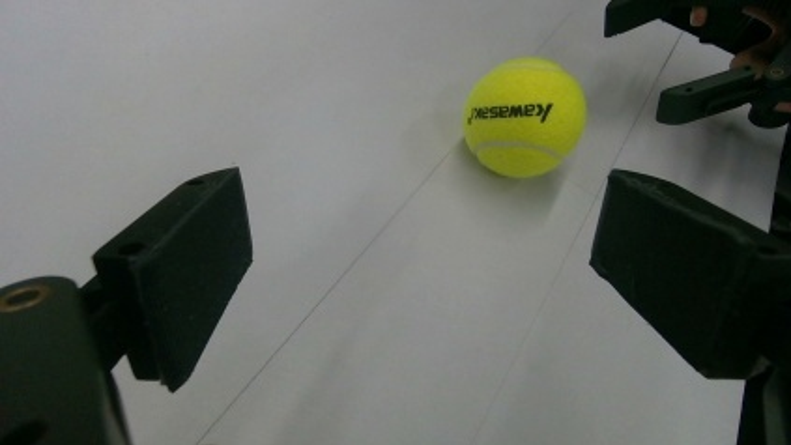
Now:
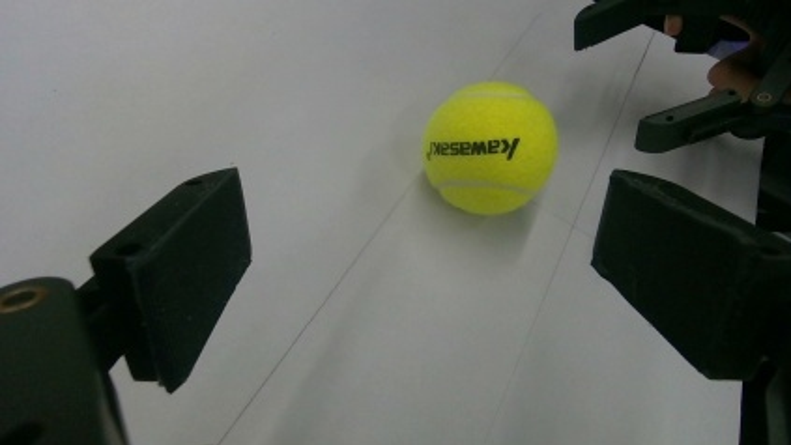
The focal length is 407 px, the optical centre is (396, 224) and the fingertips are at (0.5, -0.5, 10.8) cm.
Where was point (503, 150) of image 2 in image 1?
[538, 113]
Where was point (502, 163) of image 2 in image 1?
[536, 125]
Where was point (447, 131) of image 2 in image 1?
[488, 97]
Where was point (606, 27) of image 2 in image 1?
[636, 15]
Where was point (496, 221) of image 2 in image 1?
[527, 185]
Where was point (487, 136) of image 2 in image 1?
[524, 100]
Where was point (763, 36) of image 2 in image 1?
[782, 27]
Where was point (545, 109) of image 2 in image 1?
[575, 82]
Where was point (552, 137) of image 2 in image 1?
[581, 107]
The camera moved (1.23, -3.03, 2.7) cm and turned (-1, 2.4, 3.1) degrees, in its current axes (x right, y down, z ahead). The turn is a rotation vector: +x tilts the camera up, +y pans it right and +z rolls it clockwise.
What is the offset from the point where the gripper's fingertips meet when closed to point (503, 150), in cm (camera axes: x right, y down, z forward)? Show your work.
In image 1: (538, 113)
Lens distortion: small
Corrected for the turn = (538, 113) rotated by (1, -2.4, -3.1) degrees = (514, 100)
Parallax in y = 100 − 150 = -50 px
Pixels from centre = 100 − 224 = -124 px
Depth = (focal length × move down − pixels from centre × move ahead) ÷ parallax = (407 × (-3.03) − (-124) × 2.7) ÷ (-50) = (-1233.21 − (-334.8)) ÷ (-50) = -898.41 ÷ (-50) = 18.0 cm
Right of the camera = (x − centre x) × depth ÷ focal length = (503 − 396) × 18.0 ÷ 407 = 4.7 cm
Down from the camera = (y − centre y) × depth ÷ focal length = (150 − 224) × 18.0 ÷ 407 = -3.3 cm
From the fingertips = (right, down, depth) − fingertips = (4.7, -3.3, 18.0) − (0.5, -0.5, 10.8) = (4.2, -2.8, 7.2) cm
Between the fingers? no
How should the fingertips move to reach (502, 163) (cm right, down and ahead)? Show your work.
In image 1: (536, 125)
Lens distortion: small
Corrected for the turn = (536, 125) rotated by (1, -2.4, -3.1) degrees = (512, 112)
Parallax in y = 112 − 163 = -51 px
Pixels from centre = 112 − 224 = -112 px
Depth = (focal length × move down − pixels from centre × move ahead) ÷ parallax = (407 × (-3.03) − (-112) × 2.7) ÷ (-51) = (-1233.21 − (-302.4)) ÷ (-51) = -930.81 ÷ (-51) = 18.3 cm
Right of the camera = (x − centre x) × depth ÷ focal length = (502 − 396) × 18.3 ÷ 407 = 4.8 cm
Down from the camera = (y − centre y) × depth ÷ focal length = (163 − 224) × 18.3 ÷ 407 = -2.7 cm
From the fingertips = (right, down, depth) − fingertips = (4.8, -2.7, 18.3) − (0.5, -0.5, 10.8) = (4.3, -2.2, 7.5) cm
Between the fingers? no
